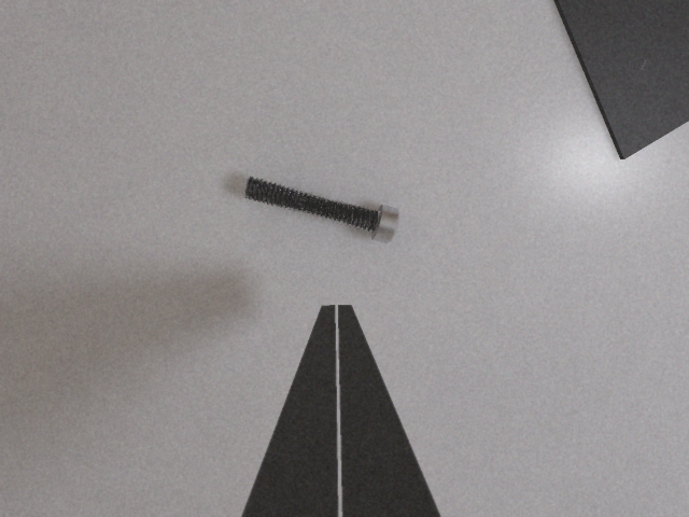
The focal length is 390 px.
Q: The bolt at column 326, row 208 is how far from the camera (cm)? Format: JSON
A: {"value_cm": 12.8}
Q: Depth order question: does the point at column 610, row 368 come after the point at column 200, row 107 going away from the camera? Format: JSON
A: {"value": true}
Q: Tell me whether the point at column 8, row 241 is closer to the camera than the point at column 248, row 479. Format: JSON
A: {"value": true}
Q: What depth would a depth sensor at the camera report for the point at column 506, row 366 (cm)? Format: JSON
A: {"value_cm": 15.8}
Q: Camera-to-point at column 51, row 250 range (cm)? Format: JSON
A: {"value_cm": 13.9}
